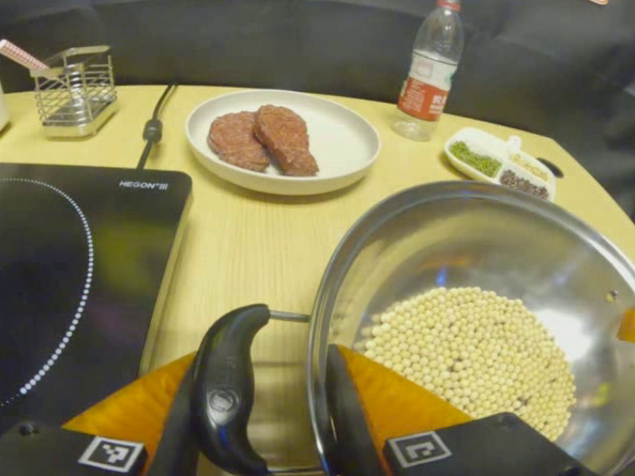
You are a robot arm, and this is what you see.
I want to know how far the pale wooden table at (238, 245) is from the camera.
10.3 in

How far does the wide stainless-steel pot at (495, 245) lie from the point of view of this shot?
9.9 in

Is the flat black induction cooktop at (2, 288) in front of the black curved loop handle at (225, 389), as seen from the camera?
no

